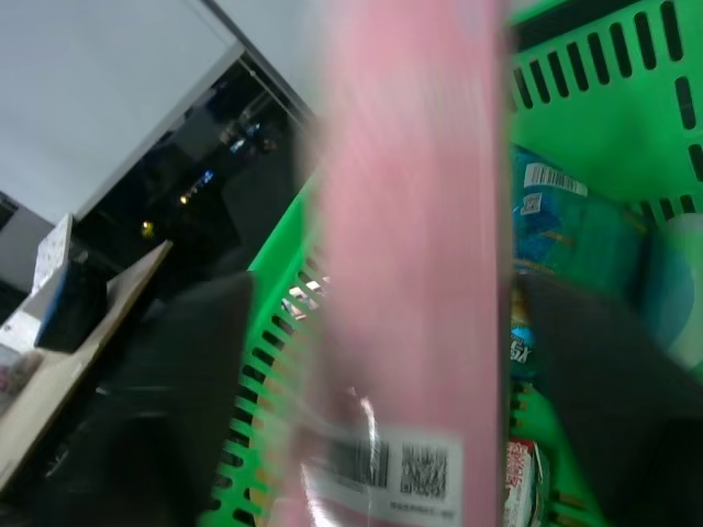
Find the depth of the glossy blue packet at pixel (571, 232). -> Roughly 27.1 cm.
How far away does the spot at (392, 391) sit from the point where this was shot? -> Roughly 8.9 cm.
Is it the case that the spot at (614, 27) is closer to the camera than the spot at (677, 202)? -> Yes.
Find the depth of the spot at (656, 86). -> Roughly 24.4 cm.
What's the distance between the glossy blue packet at pixel (571, 232) and the spot at (656, 86)? -> Roughly 9.3 cm.
